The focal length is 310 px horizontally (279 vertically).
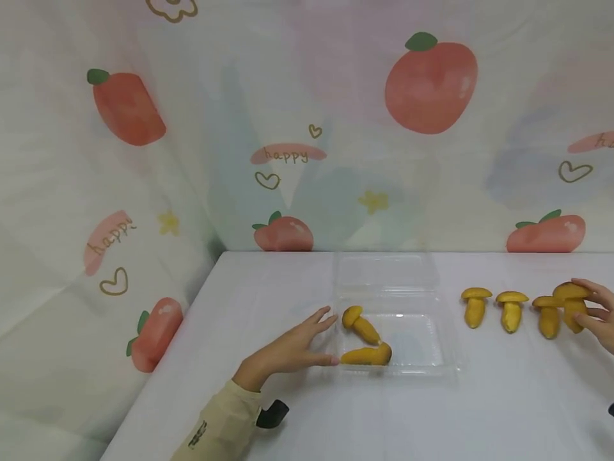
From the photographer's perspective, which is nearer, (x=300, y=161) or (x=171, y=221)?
(x=300, y=161)

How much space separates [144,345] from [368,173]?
572 mm

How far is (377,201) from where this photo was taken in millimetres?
670

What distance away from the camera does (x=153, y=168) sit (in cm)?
68.5

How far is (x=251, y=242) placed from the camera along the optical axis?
32.70 inches

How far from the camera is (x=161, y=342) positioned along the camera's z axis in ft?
2.135

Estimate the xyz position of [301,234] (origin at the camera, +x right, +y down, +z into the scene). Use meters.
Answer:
(-0.014, 0.011, 0.793)

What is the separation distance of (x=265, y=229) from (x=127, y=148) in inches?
13.45

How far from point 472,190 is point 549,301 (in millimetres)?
271

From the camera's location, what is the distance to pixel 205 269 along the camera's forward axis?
33.48 inches

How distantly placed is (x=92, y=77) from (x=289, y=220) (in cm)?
47.5

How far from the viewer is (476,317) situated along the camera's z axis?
574mm

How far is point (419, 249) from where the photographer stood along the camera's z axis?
748mm

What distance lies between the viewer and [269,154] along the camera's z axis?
0.649 m

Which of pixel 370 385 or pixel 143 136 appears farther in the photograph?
pixel 143 136

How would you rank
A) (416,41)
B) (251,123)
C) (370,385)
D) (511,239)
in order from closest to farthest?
(416,41) < (370,385) < (251,123) < (511,239)

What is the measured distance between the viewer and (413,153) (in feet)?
1.900

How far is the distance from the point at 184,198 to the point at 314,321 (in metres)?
0.481

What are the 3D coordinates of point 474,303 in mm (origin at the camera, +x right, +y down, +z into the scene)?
(333, 160, 591)

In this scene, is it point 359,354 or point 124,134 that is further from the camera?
point 124,134

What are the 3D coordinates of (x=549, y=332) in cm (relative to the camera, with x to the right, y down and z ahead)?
(44.1, 20.7, 53.3)

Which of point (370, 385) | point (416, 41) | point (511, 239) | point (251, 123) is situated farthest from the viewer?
point (511, 239)

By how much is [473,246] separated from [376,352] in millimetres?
389
